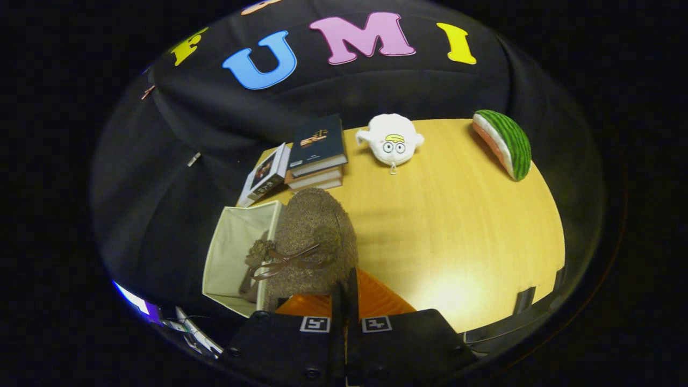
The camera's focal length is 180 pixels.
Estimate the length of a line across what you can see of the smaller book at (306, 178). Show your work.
Physical span: about 17.1 cm
Opposite edges: (284, 180), (342, 175)
Apparent span = sqrt((342 - 284)^2 + (180 - 175)^2) = 58 px
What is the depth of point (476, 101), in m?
0.562
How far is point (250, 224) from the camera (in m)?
0.423
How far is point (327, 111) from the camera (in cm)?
68.9
